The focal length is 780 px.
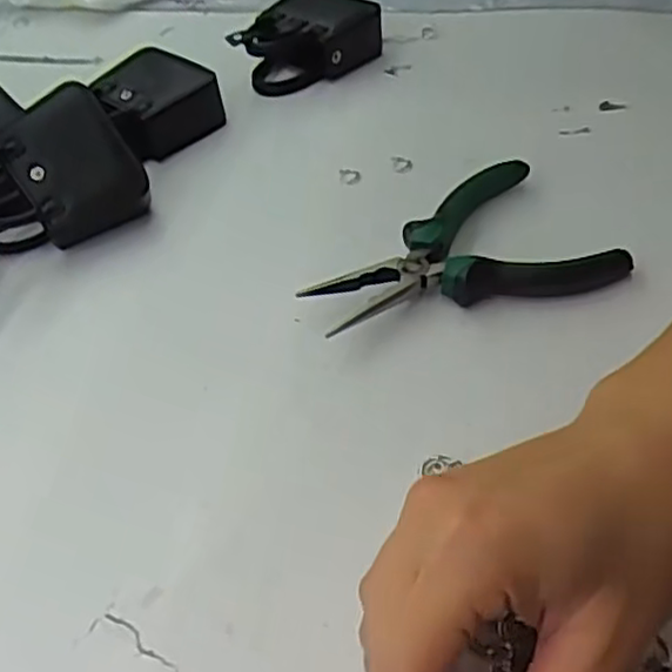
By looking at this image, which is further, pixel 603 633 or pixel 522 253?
pixel 522 253

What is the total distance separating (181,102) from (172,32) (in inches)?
6.59

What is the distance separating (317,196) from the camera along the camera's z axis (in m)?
0.461

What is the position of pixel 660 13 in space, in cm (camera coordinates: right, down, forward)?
(24.4, -24.2, 57.8)

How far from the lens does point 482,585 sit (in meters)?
0.202

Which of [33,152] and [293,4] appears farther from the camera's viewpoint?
[293,4]

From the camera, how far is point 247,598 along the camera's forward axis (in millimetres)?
293

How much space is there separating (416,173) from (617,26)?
23.8 centimetres

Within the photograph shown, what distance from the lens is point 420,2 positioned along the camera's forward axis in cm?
60.4

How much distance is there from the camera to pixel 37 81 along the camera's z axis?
0.609 meters

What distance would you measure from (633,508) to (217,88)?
1.288 feet

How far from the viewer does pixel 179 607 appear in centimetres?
29.1

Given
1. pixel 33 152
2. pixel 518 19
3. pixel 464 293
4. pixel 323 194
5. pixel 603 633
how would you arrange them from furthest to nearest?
pixel 518 19 > pixel 323 194 > pixel 33 152 > pixel 464 293 > pixel 603 633

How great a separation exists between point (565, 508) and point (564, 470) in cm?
1.5

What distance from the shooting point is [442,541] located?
20.9 cm

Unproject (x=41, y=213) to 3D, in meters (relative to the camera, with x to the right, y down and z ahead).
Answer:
(-0.159, -0.066, 0.416)

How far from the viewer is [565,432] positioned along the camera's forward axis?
0.248 m

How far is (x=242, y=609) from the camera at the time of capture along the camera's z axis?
0.290 meters

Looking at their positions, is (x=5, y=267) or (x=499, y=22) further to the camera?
(x=499, y=22)

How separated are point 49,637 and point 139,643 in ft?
0.113

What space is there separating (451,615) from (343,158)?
0.322 meters

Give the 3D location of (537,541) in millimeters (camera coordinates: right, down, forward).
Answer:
(52, 53, 203)

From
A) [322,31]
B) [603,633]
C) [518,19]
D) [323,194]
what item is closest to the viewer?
[603,633]
